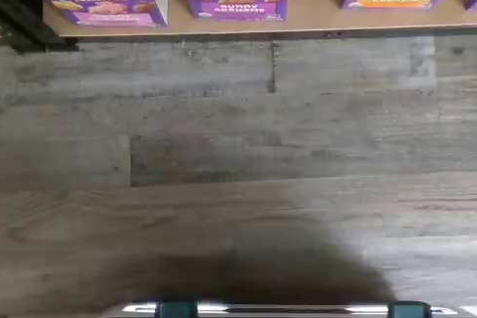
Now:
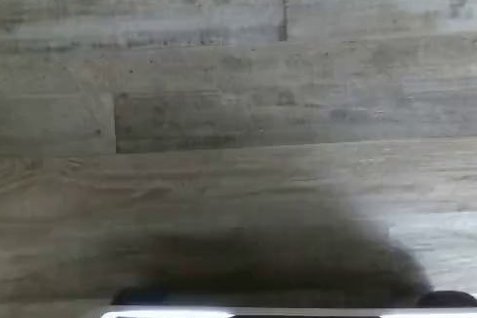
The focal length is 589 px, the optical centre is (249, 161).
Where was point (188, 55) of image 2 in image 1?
[193, 104]
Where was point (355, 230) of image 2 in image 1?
[333, 252]
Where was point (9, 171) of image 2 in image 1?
[40, 201]
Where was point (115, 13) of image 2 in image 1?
[132, 70]
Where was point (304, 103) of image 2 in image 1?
[289, 144]
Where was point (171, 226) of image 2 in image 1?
[176, 248]
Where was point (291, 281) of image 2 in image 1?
[279, 296]
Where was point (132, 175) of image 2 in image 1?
[144, 204]
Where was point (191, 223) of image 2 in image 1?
[194, 245]
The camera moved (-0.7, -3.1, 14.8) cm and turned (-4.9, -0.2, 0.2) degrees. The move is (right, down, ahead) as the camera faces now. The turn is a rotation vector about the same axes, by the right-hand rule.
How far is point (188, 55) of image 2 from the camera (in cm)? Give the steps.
In image 1: (193, 104)
Lens distortion: small
Corrected for the turn = (193, 104) rotated by (4.9, 0.2, -0.2) degrees = (194, 53)
Disparity in x = 194 − 188 = 6 px, too small to triangulate
Depth by eye ≈ 80.6 cm
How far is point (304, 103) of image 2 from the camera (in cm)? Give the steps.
In image 1: (289, 144)
Lens distortion: small
Corrected for the turn = (289, 144) rotated by (4.9, 0.2, -0.2) degrees = (291, 93)
Disparity in x = 291 − 304 = -13 px
Pixels from centre = 291 − 249 = 42 px
Depth = (focal length × move right − pixels from centre × move ahead) / disparity = (589 × (-0.7) − 42 × 14.8) / (-13) = (-412.3 − 621.6) / (-13) = -1033.9 / (-13) = 79.5 cm
